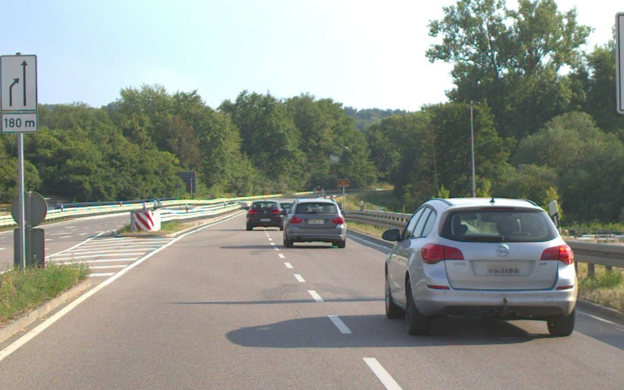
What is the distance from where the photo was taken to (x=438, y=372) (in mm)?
15486

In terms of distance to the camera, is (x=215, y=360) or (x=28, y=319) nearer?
(x=215, y=360)

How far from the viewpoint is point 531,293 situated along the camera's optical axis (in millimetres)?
17906

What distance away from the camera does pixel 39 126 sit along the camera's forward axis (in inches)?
1133

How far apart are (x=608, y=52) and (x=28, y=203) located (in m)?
9.70

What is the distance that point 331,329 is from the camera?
20264 millimetres

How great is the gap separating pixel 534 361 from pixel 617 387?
7.56 feet

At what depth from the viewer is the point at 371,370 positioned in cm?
1584

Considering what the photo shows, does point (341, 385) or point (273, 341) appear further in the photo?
point (273, 341)

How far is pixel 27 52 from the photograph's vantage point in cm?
2893

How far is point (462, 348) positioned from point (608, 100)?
38.2 feet

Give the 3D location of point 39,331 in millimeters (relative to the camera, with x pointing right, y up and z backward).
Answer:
(-2970, -1486, -19658)

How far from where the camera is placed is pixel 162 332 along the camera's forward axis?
65.2 ft

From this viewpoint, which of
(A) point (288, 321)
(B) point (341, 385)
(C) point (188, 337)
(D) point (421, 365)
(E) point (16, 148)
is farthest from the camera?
(E) point (16, 148)

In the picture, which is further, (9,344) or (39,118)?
(39,118)

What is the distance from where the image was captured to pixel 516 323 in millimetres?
18733

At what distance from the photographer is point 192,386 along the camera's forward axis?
1434 cm

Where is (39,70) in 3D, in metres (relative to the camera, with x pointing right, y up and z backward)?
(-4.35, 1.97, -28.80)

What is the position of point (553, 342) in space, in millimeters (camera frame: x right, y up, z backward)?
(2494, -1518, -18660)

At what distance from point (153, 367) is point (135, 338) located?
3.16 meters

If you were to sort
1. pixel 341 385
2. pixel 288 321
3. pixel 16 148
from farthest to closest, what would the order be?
pixel 16 148
pixel 288 321
pixel 341 385

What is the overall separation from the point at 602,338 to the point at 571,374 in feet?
12.1

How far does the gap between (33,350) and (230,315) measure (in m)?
5.47
